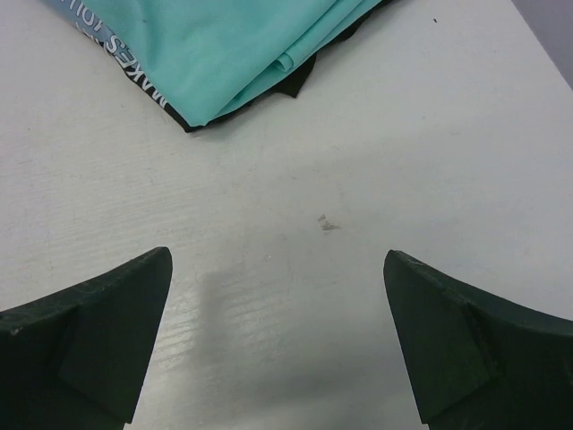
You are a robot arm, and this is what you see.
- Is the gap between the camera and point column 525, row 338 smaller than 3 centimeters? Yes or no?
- no
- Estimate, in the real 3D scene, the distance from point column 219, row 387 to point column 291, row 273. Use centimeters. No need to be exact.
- 7 centimeters
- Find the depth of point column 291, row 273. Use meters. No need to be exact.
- 0.19 meters
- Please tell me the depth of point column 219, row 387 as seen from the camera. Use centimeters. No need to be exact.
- 17 centimeters
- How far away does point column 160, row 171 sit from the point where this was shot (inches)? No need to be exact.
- 8 inches
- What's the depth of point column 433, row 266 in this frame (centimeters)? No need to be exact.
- 19 centimeters
